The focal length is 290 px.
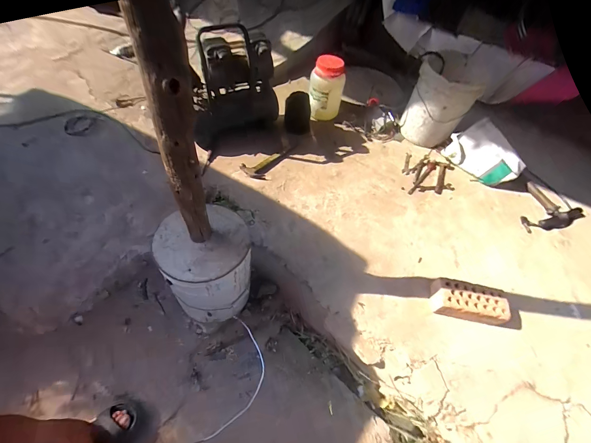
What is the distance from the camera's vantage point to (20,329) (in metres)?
1.03

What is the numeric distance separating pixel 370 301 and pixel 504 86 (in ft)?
4.43

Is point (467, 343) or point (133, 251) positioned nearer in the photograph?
point (467, 343)

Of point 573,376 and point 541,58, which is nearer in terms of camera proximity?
point 573,376

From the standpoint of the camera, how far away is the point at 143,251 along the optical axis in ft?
3.85

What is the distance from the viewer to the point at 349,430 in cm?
96.0

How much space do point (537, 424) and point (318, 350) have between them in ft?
2.32

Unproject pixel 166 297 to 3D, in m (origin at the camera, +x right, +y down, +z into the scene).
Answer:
(-0.515, 0.303, 1.169)

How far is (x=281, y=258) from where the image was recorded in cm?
117.0

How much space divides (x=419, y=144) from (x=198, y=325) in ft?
4.42

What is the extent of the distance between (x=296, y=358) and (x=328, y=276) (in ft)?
1.08

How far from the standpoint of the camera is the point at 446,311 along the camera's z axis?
1.03 metres

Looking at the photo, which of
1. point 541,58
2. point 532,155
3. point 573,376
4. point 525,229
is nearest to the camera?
point 573,376

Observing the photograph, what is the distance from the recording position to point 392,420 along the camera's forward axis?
104.1 centimetres

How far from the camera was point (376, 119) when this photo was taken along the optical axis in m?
1.52

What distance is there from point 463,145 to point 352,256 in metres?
0.83

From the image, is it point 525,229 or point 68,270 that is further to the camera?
point 525,229

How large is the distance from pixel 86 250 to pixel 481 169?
1761mm

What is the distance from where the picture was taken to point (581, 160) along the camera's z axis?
5.130ft

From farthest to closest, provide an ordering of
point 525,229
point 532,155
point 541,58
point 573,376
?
1. point 532,155
2. point 541,58
3. point 525,229
4. point 573,376

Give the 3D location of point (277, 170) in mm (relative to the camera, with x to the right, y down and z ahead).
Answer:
(-83, -243, 1384)

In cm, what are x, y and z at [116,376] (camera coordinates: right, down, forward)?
(-61.6, 53.4, 100.6)

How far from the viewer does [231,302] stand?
1009 millimetres
